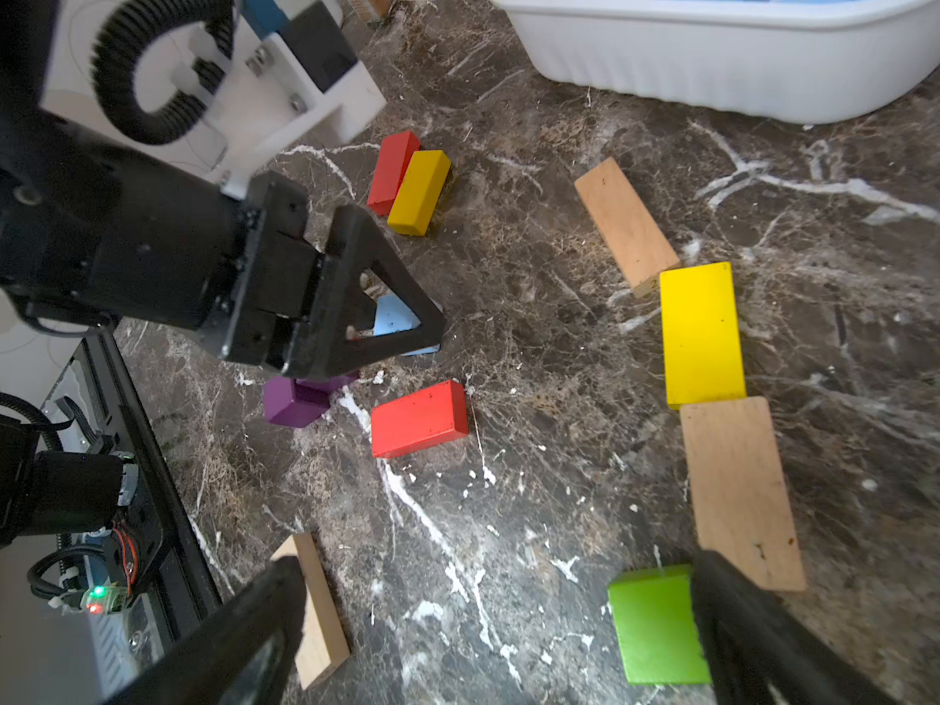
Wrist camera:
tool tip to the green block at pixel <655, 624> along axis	2.2 centimeters
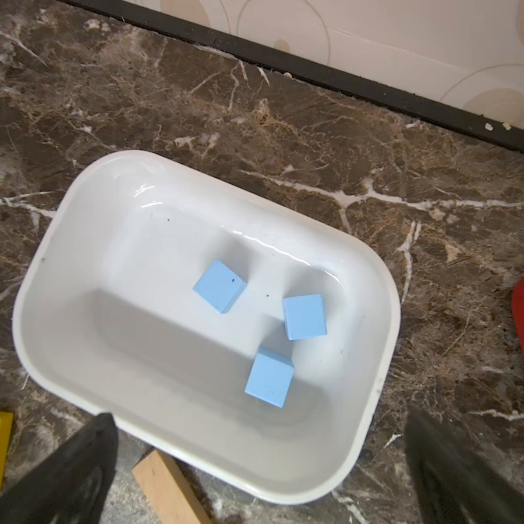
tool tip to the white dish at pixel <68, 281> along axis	13.7 centimeters
